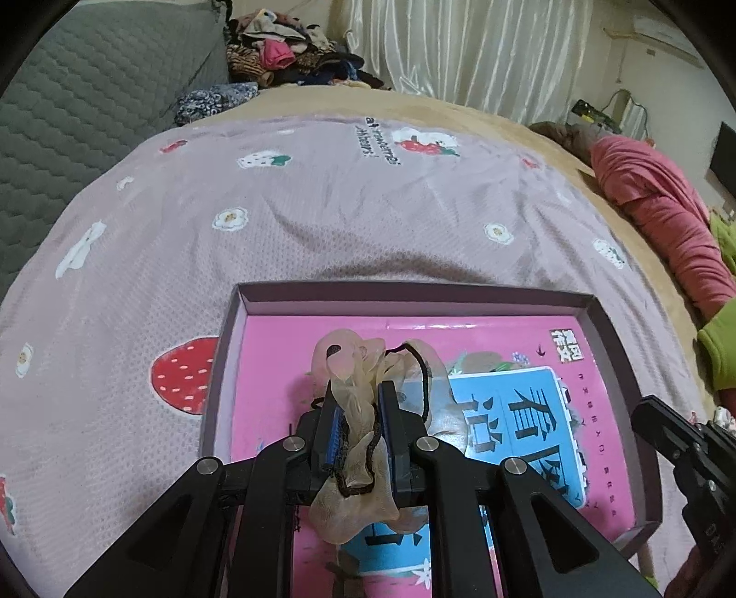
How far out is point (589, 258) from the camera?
0.924 ft

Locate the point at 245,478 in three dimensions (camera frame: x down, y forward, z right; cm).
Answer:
(4.7, 6.6, -3.4)

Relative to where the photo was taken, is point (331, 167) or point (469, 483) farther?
point (331, 167)

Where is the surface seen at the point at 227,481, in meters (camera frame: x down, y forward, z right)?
(0.047, 0.064, -0.038)

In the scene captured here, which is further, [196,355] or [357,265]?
[357,265]

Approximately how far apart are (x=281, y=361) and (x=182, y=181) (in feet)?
0.981

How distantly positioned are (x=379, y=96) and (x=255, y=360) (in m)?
1.104

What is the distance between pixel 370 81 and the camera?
53.40 inches

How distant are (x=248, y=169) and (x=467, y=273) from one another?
0.947ft

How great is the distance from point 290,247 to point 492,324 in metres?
0.174

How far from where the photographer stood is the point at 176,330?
6.80 inches

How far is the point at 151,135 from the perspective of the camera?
1.675 ft

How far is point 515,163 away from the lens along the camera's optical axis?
462 mm

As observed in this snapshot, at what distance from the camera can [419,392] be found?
11.9 cm

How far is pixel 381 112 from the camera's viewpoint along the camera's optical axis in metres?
0.632

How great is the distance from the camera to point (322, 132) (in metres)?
0.417

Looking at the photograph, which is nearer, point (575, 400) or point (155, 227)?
point (575, 400)

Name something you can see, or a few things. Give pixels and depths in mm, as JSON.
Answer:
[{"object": "mauve blanket", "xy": [322, 207], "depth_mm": 260}, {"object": "shallow dark purple box", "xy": [414, 292], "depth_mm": 191}, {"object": "sheer beige scrunchie", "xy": [364, 423], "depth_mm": 102}]
